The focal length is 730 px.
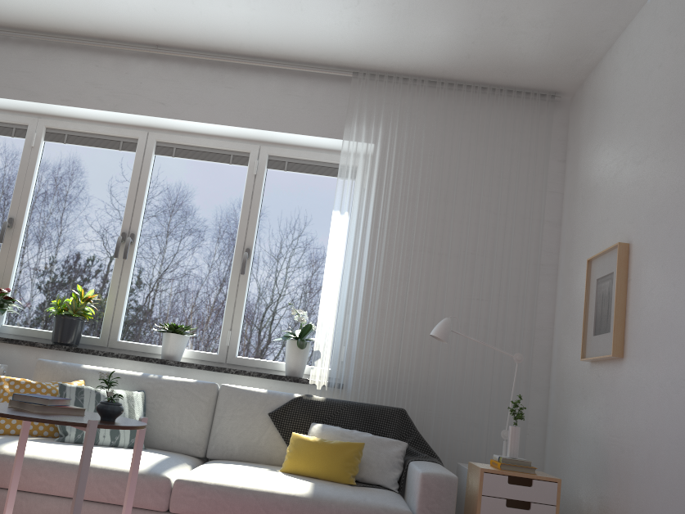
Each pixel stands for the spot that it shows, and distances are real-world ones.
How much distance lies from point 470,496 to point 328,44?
2.66 metres

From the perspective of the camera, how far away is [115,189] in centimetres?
479

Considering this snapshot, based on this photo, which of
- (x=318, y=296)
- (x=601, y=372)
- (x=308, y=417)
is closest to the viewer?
(x=601, y=372)

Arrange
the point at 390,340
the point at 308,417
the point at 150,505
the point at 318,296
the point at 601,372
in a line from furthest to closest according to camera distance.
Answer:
1. the point at 318,296
2. the point at 390,340
3. the point at 308,417
4. the point at 601,372
5. the point at 150,505

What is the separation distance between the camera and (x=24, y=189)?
15.6 ft

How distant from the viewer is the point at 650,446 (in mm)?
2873

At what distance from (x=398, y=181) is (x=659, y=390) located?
208 cm

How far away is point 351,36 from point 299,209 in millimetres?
1174

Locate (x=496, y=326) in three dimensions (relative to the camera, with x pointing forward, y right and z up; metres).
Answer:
(4.30, 0.91, -0.41)

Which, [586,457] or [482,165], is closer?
[586,457]

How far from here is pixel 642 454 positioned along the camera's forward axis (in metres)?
2.94

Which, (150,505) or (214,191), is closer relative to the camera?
(150,505)

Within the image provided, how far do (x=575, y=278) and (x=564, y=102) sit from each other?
125cm

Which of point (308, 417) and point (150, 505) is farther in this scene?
point (308, 417)

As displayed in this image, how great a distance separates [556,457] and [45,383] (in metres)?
2.77

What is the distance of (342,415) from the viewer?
3928mm

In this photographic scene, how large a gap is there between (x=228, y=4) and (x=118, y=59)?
1074 millimetres

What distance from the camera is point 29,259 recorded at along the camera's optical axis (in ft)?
15.4

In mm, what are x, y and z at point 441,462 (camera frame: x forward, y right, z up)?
(3793, 513, -1064)

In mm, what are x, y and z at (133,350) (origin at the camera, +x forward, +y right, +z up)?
(4561, -1319, -592)

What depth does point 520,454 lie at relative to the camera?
4.17 metres

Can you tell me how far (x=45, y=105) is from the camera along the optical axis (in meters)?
4.68

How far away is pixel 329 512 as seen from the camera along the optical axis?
3092 millimetres
